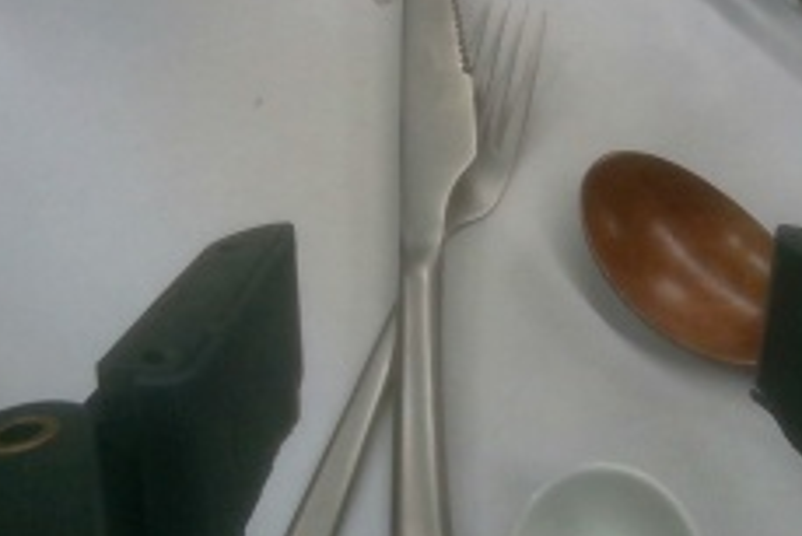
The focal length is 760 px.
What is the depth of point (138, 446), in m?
0.069
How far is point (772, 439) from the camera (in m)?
0.184
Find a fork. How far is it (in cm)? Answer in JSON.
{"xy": [509, 40], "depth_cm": 23.8}
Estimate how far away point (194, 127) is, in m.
0.226
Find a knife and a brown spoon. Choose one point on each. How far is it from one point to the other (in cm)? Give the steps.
Knife: pixel (439, 120), depth ≈ 20.6 cm
Brown spoon: pixel (681, 246), depth ≈ 18.6 cm
Gap in the image plane ≈ 6.8 cm
Depth gap = 20.6 − 18.6 = 2.0 cm
Straight-line distance = √(gap in the image plane² + depth gap²) = √(6.8² + 2.0²) = 7.1 cm
